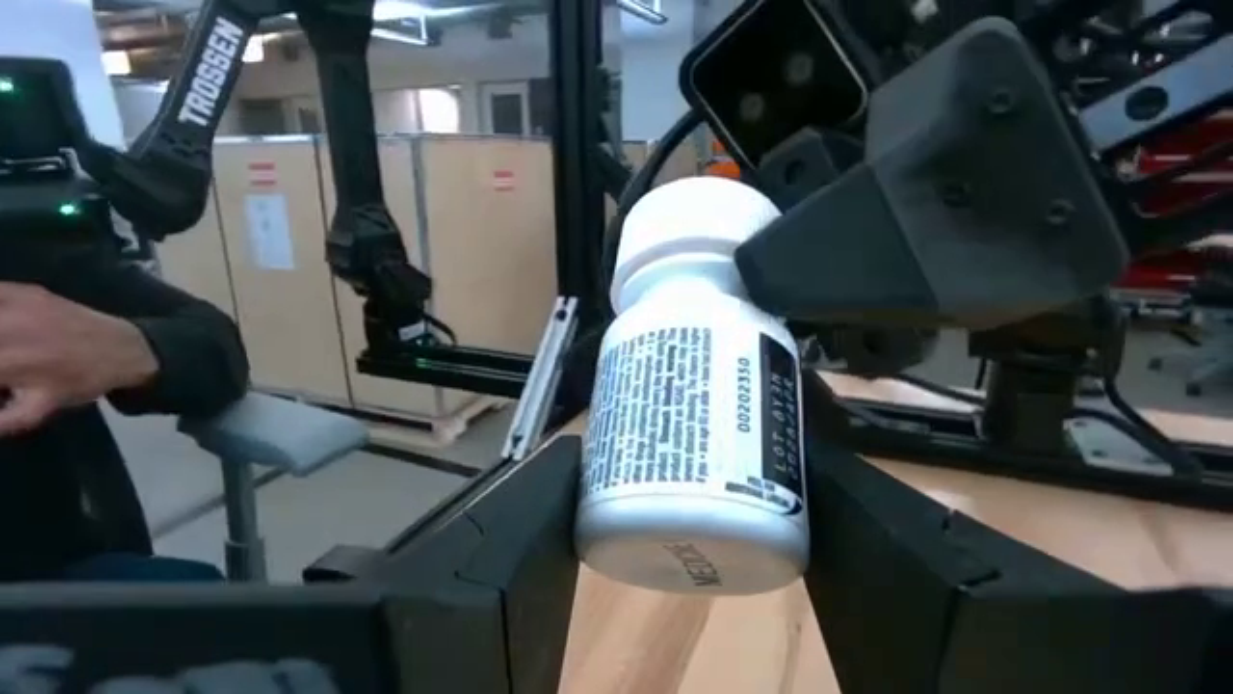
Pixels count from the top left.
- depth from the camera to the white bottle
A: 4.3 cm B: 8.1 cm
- B: 8.1 cm
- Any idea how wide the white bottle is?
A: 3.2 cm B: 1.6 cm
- A: 3.2 cm
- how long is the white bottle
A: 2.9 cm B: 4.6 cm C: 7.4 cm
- C: 7.4 cm
